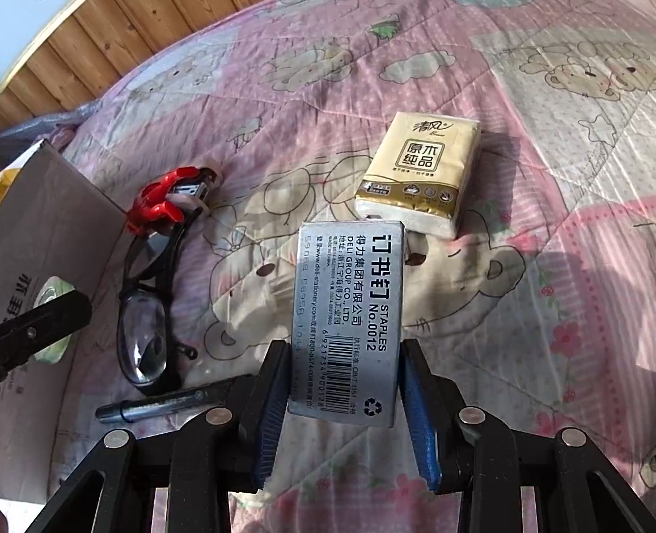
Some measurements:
**Question:** depth from camera for the point at <435, 134>
**Answer:** about 18.2 centimeters

**Question:** In the actual world, the point at <187, 370> is how far from the point at <588, 151>?
**Answer:** about 28.7 centimeters

**Question:** Does the gap between the lens and the point at <460, 250> exceed 11 centimeters? (Y/N)
**Answer:** Y

**Question:** How far back from the lens is the point at <588, 151>?
**Answer:** about 16.7 centimeters

**Question:** In this image, is the point at <180, 51> over 26 centimeters away from the camera? (Y/N)
**Answer:** Y

